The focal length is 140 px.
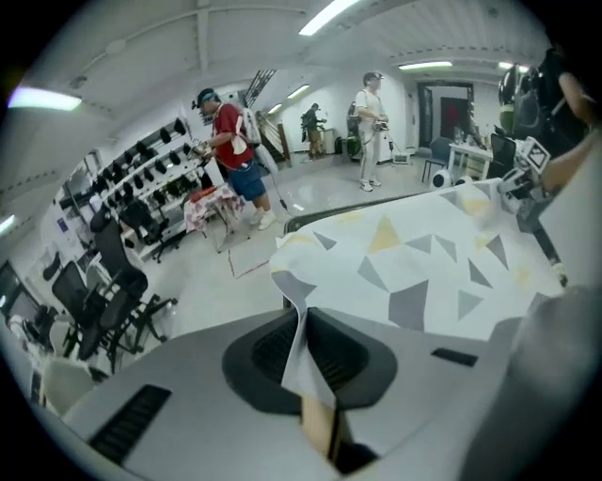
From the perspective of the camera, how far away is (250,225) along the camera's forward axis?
1907 mm

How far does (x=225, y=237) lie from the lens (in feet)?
5.975

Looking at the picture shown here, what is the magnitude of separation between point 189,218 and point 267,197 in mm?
901

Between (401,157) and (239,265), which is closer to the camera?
(239,265)

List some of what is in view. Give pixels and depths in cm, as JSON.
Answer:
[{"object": "red shirt", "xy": [227, 118], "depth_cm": 97.4}]

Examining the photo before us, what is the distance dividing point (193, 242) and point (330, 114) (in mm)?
5260

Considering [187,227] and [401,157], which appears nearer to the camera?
[187,227]

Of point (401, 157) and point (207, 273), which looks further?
point (401, 157)

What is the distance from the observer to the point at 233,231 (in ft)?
6.205

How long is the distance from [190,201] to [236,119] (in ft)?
2.931

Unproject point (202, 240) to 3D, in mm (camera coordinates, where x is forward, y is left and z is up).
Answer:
(1910, 1618, 28)

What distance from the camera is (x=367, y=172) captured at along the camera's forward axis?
2.205 metres

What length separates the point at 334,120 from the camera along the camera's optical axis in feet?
12.279

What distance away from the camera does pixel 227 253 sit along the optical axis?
60.49 inches

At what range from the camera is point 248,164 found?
4.295 ft

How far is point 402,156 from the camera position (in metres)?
3.223

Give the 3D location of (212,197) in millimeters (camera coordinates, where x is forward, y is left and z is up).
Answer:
(1107, 855, 397)

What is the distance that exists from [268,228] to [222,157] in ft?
3.222
